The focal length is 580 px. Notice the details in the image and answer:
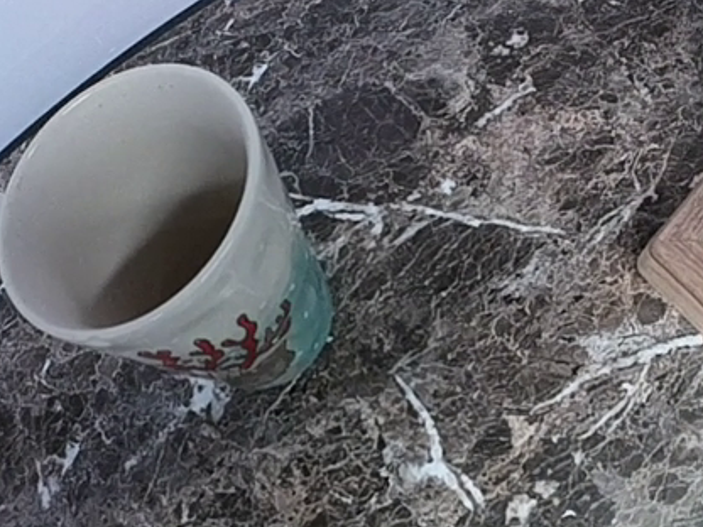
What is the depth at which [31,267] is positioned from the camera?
0.17 metres

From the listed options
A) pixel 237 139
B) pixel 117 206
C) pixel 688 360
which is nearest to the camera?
pixel 237 139

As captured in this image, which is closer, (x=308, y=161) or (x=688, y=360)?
(x=688, y=360)

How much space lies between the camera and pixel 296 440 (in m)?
0.26

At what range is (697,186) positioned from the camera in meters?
0.24

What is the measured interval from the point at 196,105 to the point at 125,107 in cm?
2.7

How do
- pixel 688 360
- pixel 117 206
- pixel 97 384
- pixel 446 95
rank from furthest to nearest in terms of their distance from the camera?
pixel 446 95 → pixel 97 384 → pixel 688 360 → pixel 117 206

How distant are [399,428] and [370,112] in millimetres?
171

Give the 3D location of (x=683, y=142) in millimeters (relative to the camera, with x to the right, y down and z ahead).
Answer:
(180, -68, 276)

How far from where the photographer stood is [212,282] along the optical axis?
5.84 inches

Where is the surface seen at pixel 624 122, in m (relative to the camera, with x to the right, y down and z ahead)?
(0.148, -0.079, 0.287)

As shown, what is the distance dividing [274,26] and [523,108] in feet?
0.56

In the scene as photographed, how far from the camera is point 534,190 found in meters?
0.28

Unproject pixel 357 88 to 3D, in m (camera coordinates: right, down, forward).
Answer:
(0.004, -0.101, 0.326)

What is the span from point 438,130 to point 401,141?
0.068 ft

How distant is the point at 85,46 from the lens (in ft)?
1.24

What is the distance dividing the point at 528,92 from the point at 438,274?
119 millimetres

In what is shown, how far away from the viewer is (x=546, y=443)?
9.43 inches

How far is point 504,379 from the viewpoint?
254 millimetres

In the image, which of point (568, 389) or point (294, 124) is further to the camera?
point (294, 124)

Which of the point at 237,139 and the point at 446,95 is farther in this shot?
the point at 446,95

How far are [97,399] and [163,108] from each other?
0.18m

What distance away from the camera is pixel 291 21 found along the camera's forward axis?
0.36 m
